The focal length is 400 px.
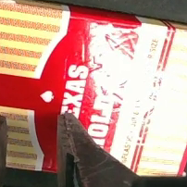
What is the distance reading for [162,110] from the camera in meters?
0.156

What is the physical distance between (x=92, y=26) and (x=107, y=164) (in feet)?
0.193

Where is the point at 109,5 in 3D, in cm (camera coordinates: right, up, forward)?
(0.6, 3.2, 14.6)

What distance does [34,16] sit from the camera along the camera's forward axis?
0.135 m

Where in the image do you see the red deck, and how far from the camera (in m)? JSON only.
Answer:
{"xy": [92, 81], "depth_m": 0.146}

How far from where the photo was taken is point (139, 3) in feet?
0.483

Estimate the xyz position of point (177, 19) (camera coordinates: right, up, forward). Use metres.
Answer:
(0.031, 0.027, 0.152)

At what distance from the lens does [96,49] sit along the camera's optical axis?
14.2 centimetres

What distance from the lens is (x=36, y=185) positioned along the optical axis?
0.555ft

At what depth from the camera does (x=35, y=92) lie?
0.144 m

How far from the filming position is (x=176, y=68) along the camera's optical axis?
5.90 inches

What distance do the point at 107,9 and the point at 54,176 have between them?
0.237ft

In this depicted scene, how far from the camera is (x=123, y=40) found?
5.61 inches
